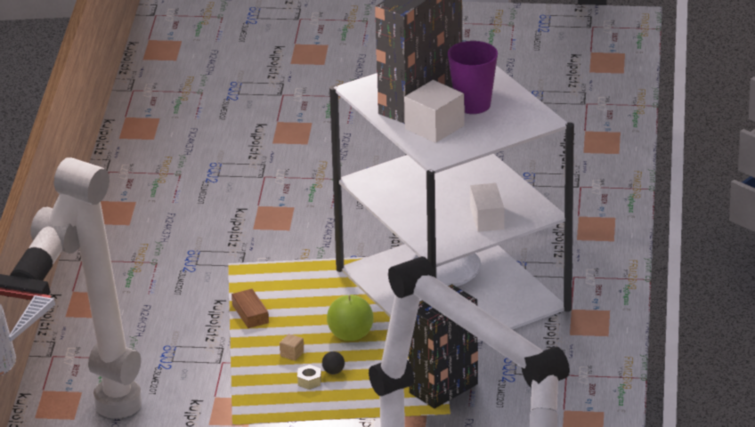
### Depth to the box located at column 413, row 48, please. (in m)
Estimated at 5.41 m.

### How far off is the cup located at column 474, row 73 from whoever took this picture in m?
Roughly 5.43 m from the viewpoint.

### Estimate how far from the lens the ball located at column 333, row 362 is. (in m)
The ball located at column 333, row 362 sits about 5.50 m away.

### What distance separates the box located at column 413, row 48 from the cup located at column 474, row 73 in m?
About 0.11 m.

### Check if pixel column 718, row 336 is closer to camera than pixel column 489, row 190. True or false?
false

### Give the depth of the block located at column 250, row 308 relative to the camera. (in m)
Maybe 5.65 m.

### Which one is farther, camera-wise: pixel column 730, row 121 or pixel column 348, row 302?
Pixel column 730, row 121.

